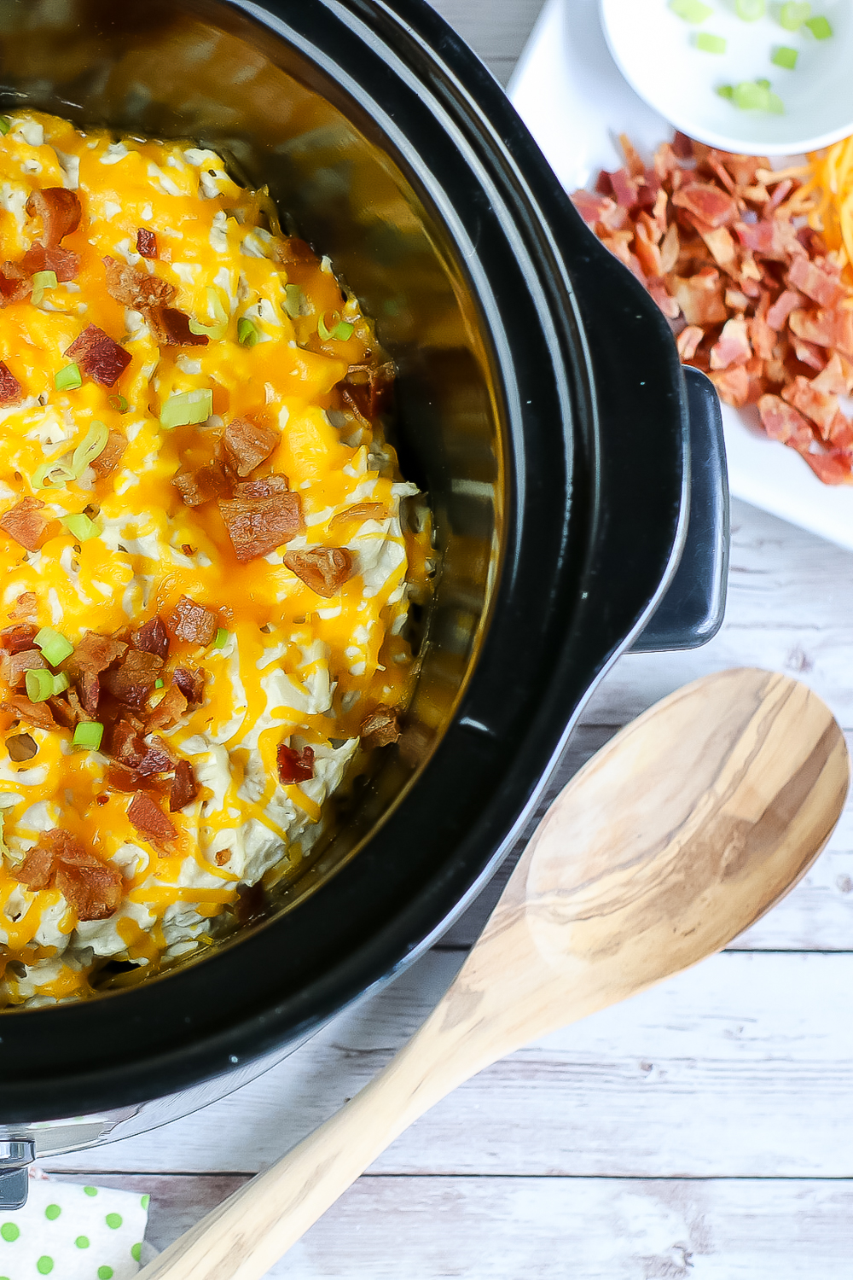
Report the longest visible dimension of the slow cooker handle at (702, 538). Give it in millimeters. Answer in JSON.
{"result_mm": 84}
what depth is the slow cooker handle at (702, 538) at
Give it in millimeters. Answer in JSON.
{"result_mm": 446}
